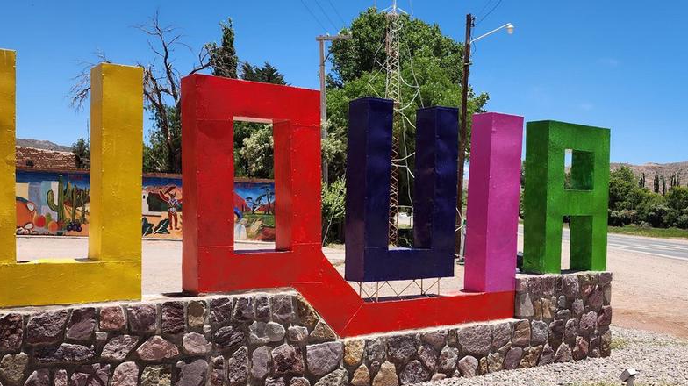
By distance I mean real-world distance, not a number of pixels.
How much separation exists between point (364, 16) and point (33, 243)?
2385cm

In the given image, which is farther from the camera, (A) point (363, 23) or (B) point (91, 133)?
(A) point (363, 23)

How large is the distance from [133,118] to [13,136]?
92 centimetres

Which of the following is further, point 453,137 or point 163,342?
point 453,137

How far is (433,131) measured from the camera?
6537 millimetres

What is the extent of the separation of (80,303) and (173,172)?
89.3 ft

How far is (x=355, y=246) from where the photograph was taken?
6.16 m

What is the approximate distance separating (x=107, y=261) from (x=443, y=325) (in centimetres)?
353

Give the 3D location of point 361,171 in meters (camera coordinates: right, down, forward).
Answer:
(0.18, -0.22, 6.12)

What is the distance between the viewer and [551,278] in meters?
7.24

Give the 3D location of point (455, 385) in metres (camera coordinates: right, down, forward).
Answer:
(1.19, 2.04, 6.17)

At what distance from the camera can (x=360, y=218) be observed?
611 centimetres

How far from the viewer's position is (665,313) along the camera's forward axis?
11397mm

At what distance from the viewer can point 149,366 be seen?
16.3 ft

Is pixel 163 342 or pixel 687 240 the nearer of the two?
pixel 163 342

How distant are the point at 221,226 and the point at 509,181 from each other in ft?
11.7

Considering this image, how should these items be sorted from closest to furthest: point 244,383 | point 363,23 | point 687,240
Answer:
point 244,383
point 363,23
point 687,240

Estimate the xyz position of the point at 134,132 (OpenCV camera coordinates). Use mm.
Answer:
(-1807, -526, 5202)

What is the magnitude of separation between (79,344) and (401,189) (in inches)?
896

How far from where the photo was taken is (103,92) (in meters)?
5.05

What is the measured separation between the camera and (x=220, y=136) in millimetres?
5400

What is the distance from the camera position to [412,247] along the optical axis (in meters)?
6.71

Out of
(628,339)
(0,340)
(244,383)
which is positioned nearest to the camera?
(0,340)
